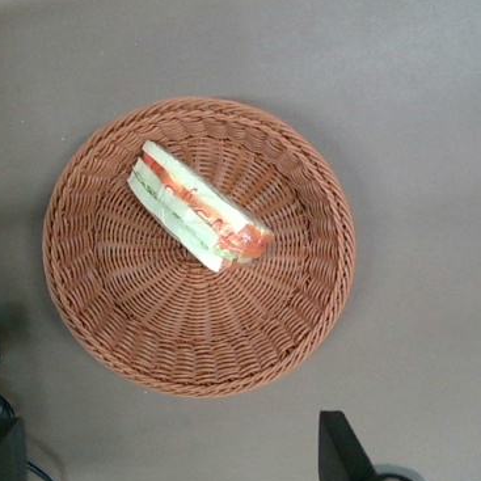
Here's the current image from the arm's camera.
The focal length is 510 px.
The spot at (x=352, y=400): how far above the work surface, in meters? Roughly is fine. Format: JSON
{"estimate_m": 0.00}
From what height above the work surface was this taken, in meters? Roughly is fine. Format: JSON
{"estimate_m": 0.51}
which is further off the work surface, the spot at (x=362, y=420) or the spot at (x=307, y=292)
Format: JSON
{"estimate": "spot at (x=307, y=292)"}
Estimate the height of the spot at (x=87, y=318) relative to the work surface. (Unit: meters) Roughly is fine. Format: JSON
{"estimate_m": 0.04}
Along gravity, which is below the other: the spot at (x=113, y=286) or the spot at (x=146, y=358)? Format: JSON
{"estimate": "spot at (x=113, y=286)"}
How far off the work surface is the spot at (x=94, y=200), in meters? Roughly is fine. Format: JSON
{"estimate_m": 0.02}
